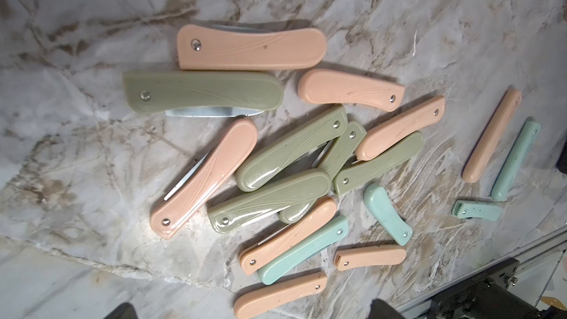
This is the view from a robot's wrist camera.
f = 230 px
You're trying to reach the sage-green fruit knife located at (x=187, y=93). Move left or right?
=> left
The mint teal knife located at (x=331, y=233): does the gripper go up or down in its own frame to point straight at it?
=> down
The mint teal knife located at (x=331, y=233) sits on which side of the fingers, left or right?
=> right
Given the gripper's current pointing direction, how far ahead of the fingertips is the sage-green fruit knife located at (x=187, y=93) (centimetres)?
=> approx. 8.4 centimetres
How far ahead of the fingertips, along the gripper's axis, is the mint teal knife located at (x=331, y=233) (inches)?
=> approx. 4.4 inches
